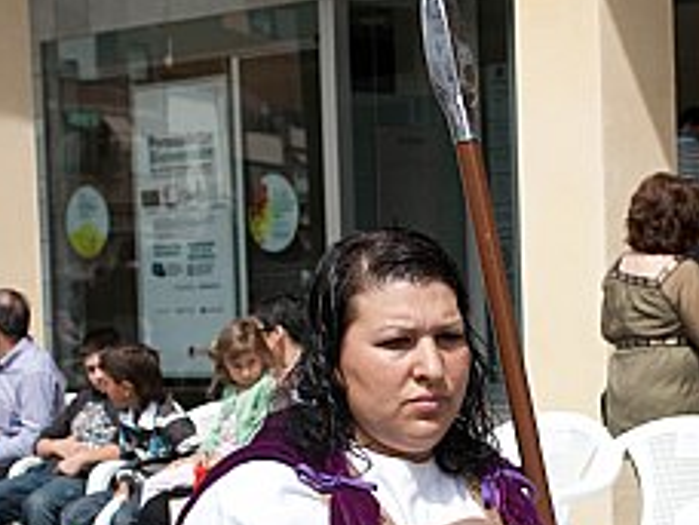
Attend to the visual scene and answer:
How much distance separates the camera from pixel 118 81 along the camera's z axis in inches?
757

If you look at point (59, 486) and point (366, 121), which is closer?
point (59, 486)

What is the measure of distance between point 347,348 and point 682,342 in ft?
19.8

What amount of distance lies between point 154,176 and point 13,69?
5425mm

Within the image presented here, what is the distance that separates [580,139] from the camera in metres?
10.3

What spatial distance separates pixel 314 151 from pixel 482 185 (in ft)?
48.6

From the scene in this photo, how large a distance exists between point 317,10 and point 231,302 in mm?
2627

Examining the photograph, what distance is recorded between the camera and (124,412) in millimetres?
9825

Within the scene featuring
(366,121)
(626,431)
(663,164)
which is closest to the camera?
(626,431)

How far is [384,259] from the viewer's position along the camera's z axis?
2982mm

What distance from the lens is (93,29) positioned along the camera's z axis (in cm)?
1909

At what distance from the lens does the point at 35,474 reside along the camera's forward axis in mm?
10025

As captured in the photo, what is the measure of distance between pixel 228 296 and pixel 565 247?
8345mm

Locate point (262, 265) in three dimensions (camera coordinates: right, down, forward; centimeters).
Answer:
(-69, 3, 1816)

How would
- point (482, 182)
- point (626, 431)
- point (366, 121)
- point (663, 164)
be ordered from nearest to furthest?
point (482, 182) < point (626, 431) < point (663, 164) < point (366, 121)

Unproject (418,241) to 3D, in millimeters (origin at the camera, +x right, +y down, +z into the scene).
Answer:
(92, -28, 3036)

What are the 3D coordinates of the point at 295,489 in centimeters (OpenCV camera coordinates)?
(-7, 29, 286)

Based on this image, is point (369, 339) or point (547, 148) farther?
point (547, 148)

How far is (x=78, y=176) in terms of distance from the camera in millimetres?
19745

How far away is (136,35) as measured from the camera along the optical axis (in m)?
18.9

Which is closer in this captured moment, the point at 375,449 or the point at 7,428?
the point at 375,449

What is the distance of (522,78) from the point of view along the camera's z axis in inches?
417

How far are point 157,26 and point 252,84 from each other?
1.17 metres
